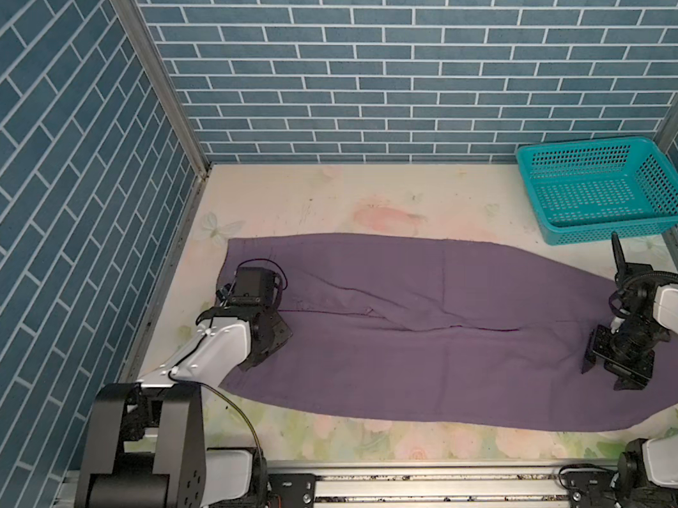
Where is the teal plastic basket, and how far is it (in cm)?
(576, 190), 119.0 cm
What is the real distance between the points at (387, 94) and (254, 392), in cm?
69.1
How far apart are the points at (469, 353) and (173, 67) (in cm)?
88.4
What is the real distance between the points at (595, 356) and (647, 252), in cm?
39.3
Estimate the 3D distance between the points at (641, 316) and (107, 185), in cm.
95.2
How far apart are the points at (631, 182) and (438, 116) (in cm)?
51.8
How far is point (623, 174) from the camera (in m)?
1.199
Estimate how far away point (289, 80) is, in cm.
107.0
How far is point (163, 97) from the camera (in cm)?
107.2
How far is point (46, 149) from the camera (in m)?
0.733
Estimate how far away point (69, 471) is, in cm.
78.2
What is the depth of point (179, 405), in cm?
43.8
